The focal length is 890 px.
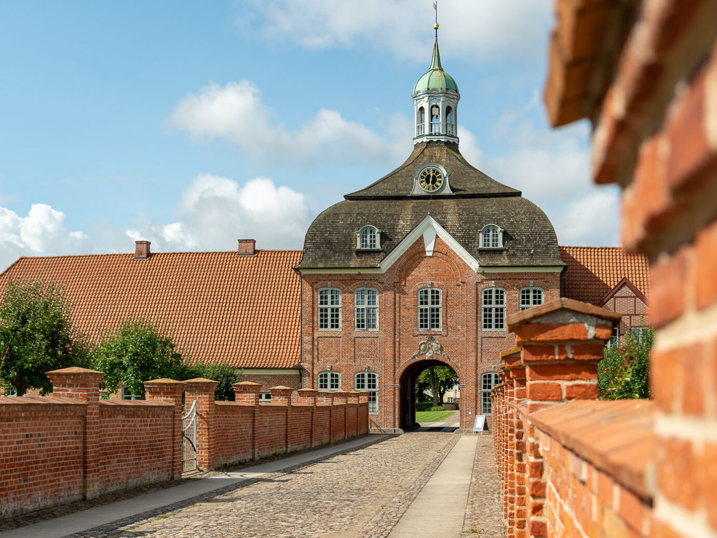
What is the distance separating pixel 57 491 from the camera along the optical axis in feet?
44.4

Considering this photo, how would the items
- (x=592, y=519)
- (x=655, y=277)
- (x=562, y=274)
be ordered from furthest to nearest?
(x=562, y=274), (x=592, y=519), (x=655, y=277)

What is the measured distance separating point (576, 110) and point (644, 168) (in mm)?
244

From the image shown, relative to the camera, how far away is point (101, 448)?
14.9 meters

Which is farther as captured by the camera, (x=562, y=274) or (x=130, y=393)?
(x=562, y=274)

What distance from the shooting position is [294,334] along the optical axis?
141 ft

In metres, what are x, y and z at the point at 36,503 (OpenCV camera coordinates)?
(-4.75, 3.46, 12.97)

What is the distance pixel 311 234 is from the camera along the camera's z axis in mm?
41678

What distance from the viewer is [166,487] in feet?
54.6

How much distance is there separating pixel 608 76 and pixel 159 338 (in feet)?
113

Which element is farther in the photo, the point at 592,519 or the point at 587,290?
the point at 587,290

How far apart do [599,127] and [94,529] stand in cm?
1135

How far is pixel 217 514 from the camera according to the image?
13.1 m

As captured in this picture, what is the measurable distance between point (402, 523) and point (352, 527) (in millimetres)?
710

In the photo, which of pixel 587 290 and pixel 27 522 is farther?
pixel 587 290

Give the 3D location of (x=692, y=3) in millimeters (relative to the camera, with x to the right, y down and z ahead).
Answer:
(289, -229, 774)

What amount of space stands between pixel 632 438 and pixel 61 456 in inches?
515

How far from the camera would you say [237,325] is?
4418cm

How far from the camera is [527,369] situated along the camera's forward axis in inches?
213

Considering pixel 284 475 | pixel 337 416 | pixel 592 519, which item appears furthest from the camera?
pixel 337 416

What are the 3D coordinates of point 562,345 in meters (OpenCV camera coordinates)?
(1.16, 0.44, 5.07)

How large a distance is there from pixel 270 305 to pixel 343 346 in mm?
5519

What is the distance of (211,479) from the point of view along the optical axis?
18.3 m
